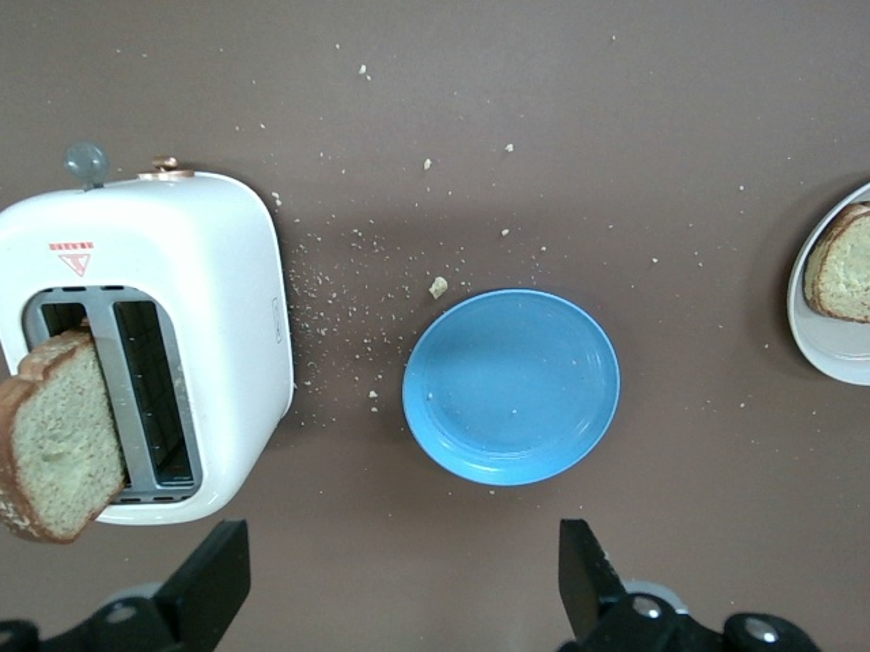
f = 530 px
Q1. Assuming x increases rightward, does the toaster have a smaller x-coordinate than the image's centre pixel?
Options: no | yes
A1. yes

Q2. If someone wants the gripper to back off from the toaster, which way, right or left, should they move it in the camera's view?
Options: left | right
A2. right

